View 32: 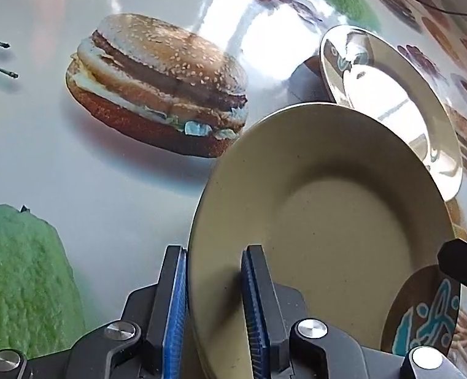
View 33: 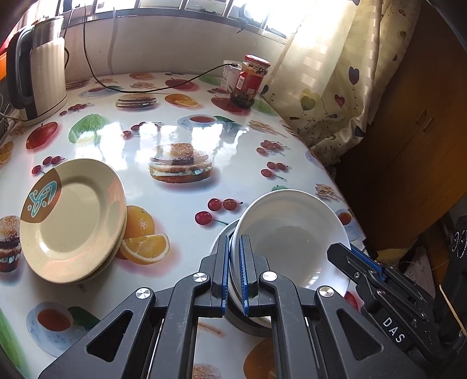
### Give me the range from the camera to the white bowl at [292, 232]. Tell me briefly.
I'd estimate 0.158 meters.

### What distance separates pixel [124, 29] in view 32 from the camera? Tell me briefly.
I'd estimate 0.185 meters.

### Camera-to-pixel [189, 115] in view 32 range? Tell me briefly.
Approximately 0.181 meters.

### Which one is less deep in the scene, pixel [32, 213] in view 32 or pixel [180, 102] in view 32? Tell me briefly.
That's pixel [32, 213] in view 32.

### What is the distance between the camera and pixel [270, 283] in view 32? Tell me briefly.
0.103 meters, roughly.

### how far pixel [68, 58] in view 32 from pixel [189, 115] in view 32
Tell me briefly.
Somewhere around 0.066 meters.

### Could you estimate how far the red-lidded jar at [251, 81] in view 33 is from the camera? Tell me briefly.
About 0.385 meters from the camera.

